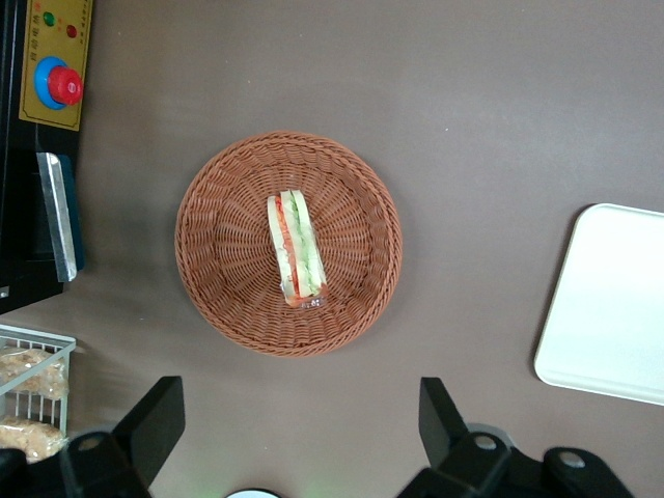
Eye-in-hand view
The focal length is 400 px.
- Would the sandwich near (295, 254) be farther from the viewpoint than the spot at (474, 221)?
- No
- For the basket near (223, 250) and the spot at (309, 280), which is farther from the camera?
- Probably the basket near (223, 250).
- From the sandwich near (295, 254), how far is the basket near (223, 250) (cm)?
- Somewhere around 15 centimeters.
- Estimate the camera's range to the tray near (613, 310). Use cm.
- About 55 centimeters.
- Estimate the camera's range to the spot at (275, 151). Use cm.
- Roughly 51 centimeters.
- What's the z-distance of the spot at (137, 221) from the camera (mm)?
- Depth: 573 millimeters.
